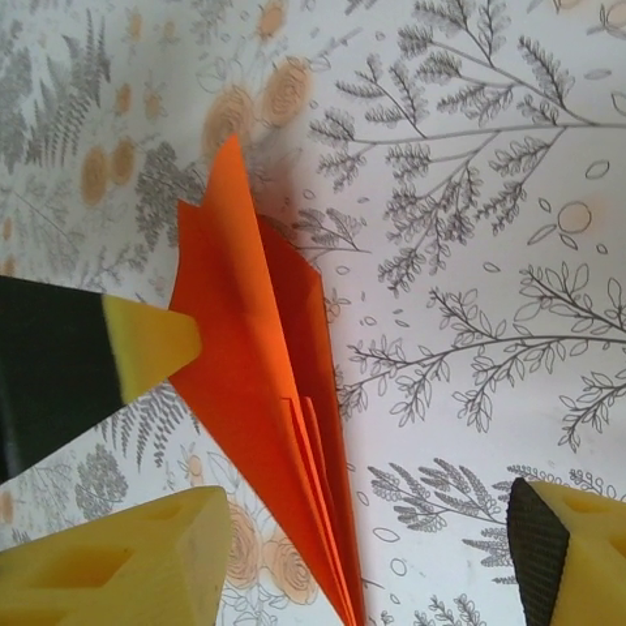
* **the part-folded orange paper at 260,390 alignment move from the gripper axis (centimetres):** left: 4, then down: 4
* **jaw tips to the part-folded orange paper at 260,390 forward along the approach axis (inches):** 4
